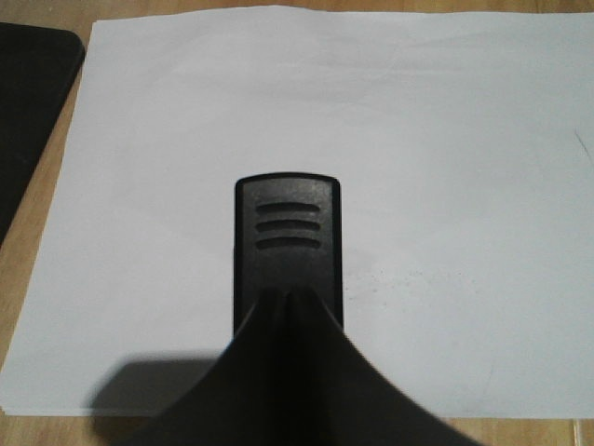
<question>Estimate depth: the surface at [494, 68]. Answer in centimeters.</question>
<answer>24.9 centimeters</answer>
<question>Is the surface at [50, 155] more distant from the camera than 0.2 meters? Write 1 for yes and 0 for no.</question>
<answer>1</answer>
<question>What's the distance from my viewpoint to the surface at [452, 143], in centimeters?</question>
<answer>23.2 centimeters</answer>
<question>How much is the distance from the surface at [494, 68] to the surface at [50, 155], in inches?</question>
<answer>9.5 inches</answer>
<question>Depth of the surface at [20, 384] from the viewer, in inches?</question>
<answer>7.8 inches</answer>
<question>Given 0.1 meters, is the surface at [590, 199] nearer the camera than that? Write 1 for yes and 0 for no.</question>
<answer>0</answer>
